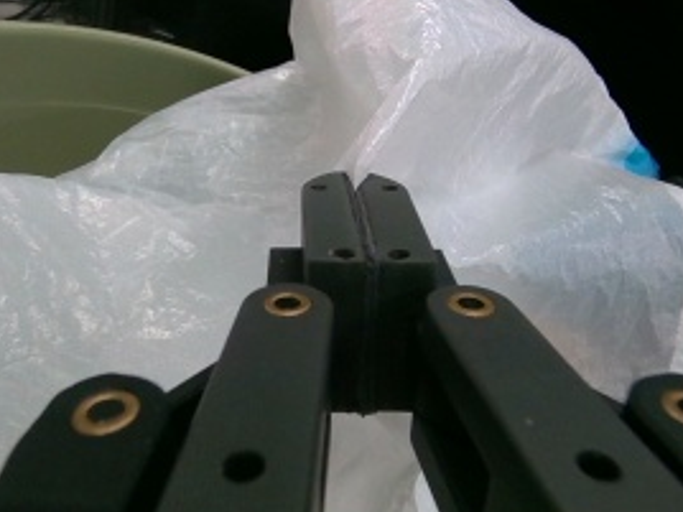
(1) The bag at pixel (490, 123) from the spot at (345, 36), distance? Answer in a sentence.
Solution: The actual distance between the bag at pixel (490, 123) and the spot at (345, 36) is close to 0.049 meters.
